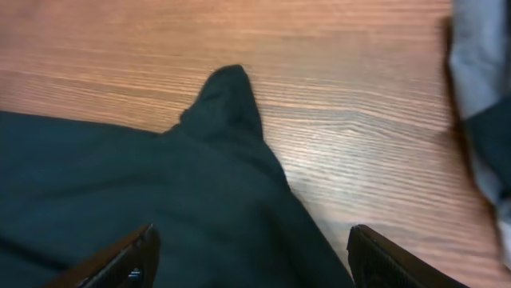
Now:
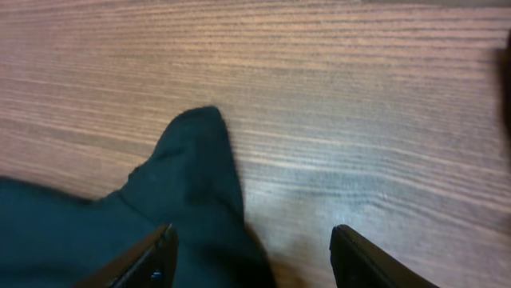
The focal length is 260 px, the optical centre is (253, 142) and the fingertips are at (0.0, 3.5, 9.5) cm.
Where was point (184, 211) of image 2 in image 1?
[225, 133]
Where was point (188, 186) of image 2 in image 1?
[227, 117]
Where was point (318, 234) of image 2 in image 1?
[313, 149]
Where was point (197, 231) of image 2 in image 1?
[233, 145]
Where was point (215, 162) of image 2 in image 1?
[242, 103]
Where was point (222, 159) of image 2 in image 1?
[248, 101]
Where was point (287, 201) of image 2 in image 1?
[293, 129]
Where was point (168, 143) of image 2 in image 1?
[208, 91]
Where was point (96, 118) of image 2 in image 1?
[148, 77]
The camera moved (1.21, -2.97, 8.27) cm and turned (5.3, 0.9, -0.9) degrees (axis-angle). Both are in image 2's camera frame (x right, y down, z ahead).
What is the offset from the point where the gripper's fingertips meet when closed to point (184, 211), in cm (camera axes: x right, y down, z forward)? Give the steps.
Match in image 1: (225, 133)
Lens distortion: small
With the camera's turn undone = (225, 133) rotated by (-5.3, -0.9, 0.9) degrees = (221, 157)
Disparity in y = 157 - 211 = -54 px
Pixels from centre = 157 - 142 = 15 px
Depth = (focal length × move down - pixels from centre × move ahead) / disparity = (260 × (-2.97) - 15 × 8.27) / (-54) = (-772.2 - 124.05) / (-54) = -896.25 / (-54) = 16.6 cm
Right of the camera = (x - centre x) × depth / focal length = (184 - 253) × 16.6 / 260 = -4.4 cm
Down from the camera = (y - centre y) × depth / focal length = (211 - 142) × 16.6 / 260 = 4.4 cm
Offset = (right, down, depth) - fingertips = (-4.4, 4.4, 16.6) - (0.0, 3.5, 9.5) = (-4.4, 0.9, 7.1) cm
Between the fingers? no
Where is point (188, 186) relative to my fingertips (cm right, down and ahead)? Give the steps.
Match in image 1: (227, 117)
Lens distortion: small
With the camera's turn undone = (227, 117) rotated by (-5.3, -0.9, 0.9) degrees = (223, 141)
Disparity in y = 141 - 186 = -45 px
Pixels from centre = 141 - 142 = -1 px
Depth = (focal length × move down - pixels from centre × move ahead) / disparity = (260 × (-2.97) - (-1) × 8.27) / (-45) = (-772.2 - (-8.27)) / (-45) = -763.93 / (-45) = 17.0 cm
Right of the camera = (x - centre x) × depth / focal length = (188 - 253) × 17.0 / 260 = -4.2 cm
Down from the camera = (y - centre y) × depth / focal length = (186 - 142) × 17.0 / 260 = 2.9 cm
Offset = (right, down, depth) - fingertips = (-4.2, 2.9, 17.0) - (0.0, 3.5, 9.5) = (-4.2, -0.6, 7.5) cm
Between the fingers? no
